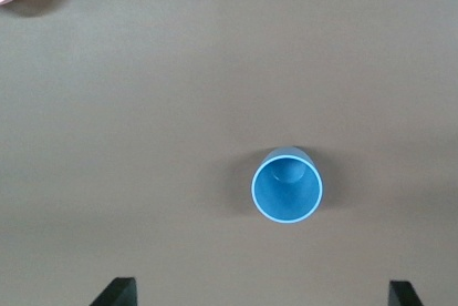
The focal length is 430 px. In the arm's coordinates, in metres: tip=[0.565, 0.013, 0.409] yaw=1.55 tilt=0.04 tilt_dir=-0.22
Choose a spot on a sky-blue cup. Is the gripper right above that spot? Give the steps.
Sky-blue cup: at (287, 184)
Spot straight below the gripper: (286, 132)
Gap right in the picture ≈ 0.000 m
Gap up in the picture ≈ -0.071 m
Picture right, in the arm's axes = (cos(yaw), sin(yaw)) = (cos(1.55), sin(1.55)) = (0.021, 1.000)
Picture up, in the arm's axes = (-sin(yaw), cos(yaw)) = (-1.000, 0.021)
Move = gap right × picture right + gap up × picture up = 0.000 × (0.021, 1.000) + (-0.071) × (-1.000, 0.021) = (0.071, -0.001) m
New position = tip + move = (0.565, 0.013) + (0.071, -0.001) = (0.636, 0.012) m
Distance to move = √(0.071² + (-0.001)²) = 0.071 m
Lined up (within 0.02 m)? 0.071 ≥ 0.02, so no
